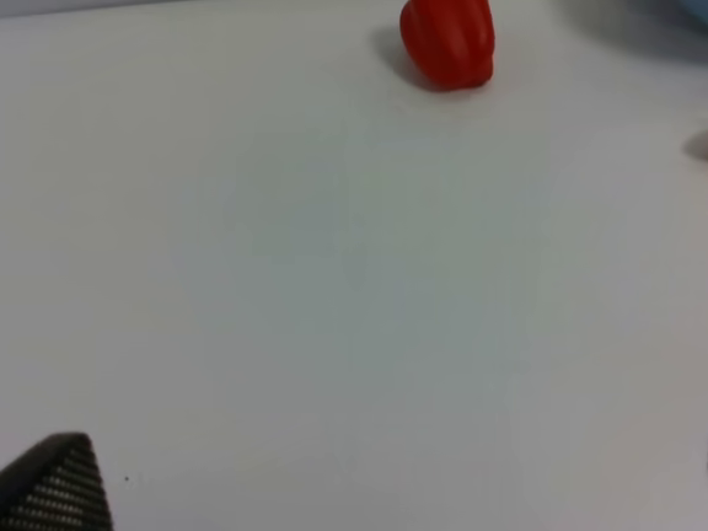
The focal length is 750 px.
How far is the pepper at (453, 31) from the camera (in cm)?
55.0
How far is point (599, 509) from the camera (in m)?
0.346
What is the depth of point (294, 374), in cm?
40.5
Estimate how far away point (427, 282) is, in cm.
44.2
